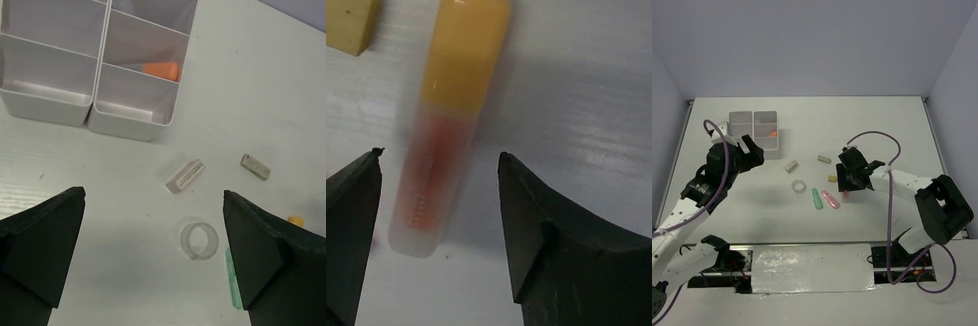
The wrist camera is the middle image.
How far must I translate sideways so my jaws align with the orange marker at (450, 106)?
right: 0.5 centimetres

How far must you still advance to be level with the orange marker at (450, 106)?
around 1.0 centimetres

